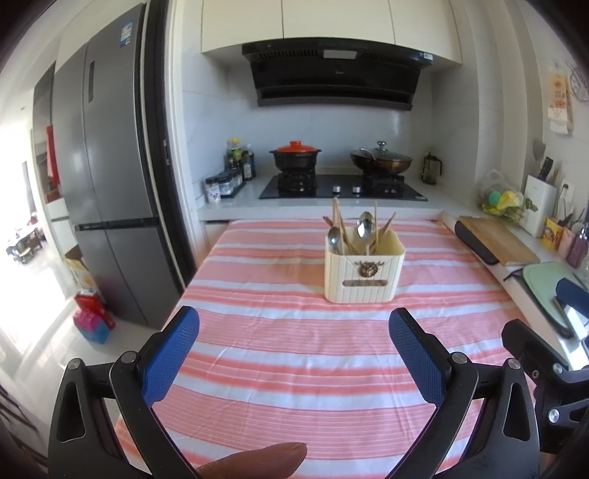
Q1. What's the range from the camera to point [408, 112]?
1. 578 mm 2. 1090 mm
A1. 2.

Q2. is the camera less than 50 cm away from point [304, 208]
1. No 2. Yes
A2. 1.

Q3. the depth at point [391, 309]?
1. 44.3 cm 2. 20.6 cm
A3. 1.

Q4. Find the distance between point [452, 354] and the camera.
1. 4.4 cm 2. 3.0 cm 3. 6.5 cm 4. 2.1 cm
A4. 3.

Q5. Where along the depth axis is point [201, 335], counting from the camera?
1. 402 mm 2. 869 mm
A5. 1.

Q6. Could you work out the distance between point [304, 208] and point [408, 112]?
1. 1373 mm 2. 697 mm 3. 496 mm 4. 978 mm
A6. 4.

